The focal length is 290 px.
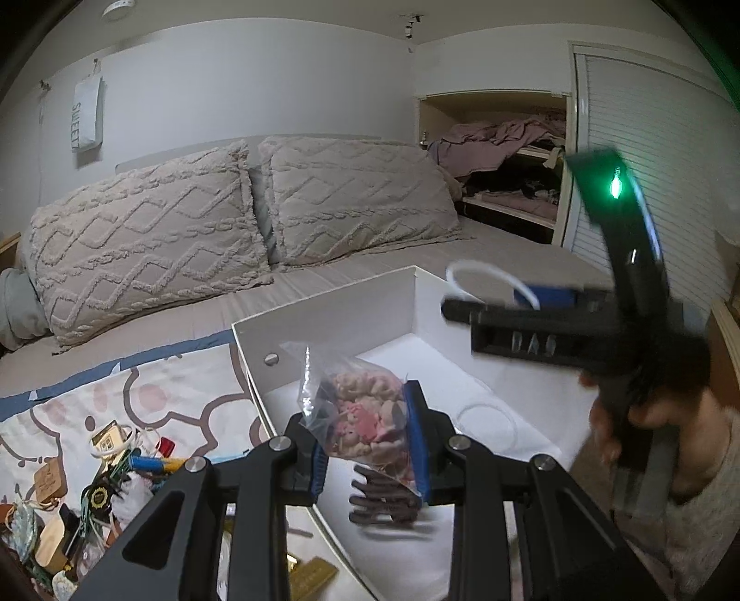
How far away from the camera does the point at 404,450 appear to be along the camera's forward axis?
0.093 m

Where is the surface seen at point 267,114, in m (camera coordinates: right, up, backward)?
(-0.396, 0.804, -0.867)

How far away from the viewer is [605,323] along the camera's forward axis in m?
0.084

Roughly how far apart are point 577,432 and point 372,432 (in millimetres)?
277

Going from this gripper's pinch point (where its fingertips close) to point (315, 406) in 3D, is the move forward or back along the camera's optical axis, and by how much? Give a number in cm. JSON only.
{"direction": "back", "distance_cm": 3.7}

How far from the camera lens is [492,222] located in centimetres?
110.9

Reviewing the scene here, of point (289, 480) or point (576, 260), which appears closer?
point (289, 480)

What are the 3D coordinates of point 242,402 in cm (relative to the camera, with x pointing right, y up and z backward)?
(-16.3, -11.1, -33.4)

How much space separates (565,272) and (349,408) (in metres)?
0.865

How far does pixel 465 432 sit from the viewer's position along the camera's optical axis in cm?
29.4

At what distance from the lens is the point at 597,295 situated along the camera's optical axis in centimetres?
14.8

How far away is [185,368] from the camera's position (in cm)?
33.4

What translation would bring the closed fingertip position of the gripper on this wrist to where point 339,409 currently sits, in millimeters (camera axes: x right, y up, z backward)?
(-10, 2, 33)

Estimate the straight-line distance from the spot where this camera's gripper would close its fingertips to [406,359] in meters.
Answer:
0.282

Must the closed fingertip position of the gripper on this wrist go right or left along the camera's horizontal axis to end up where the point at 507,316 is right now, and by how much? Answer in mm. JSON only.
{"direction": "right", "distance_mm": 65}

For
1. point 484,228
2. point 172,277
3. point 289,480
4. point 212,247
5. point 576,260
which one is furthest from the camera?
point 484,228

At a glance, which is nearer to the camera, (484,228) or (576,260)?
(576,260)

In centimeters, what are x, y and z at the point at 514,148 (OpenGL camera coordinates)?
(57.3, 65.7, -85.1)

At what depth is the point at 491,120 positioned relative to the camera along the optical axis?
108.8 cm

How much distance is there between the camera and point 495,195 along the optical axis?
1082 mm

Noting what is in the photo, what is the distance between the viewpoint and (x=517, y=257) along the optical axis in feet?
2.642

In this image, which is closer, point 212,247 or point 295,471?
point 295,471

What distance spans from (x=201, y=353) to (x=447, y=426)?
374 millimetres

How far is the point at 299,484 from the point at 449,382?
1.073ft

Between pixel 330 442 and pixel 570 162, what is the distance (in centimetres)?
15.0

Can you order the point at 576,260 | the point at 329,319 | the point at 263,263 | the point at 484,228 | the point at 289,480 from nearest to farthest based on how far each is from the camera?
the point at 289,480 < the point at 329,319 < the point at 263,263 < the point at 576,260 < the point at 484,228

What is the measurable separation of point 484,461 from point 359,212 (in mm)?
780
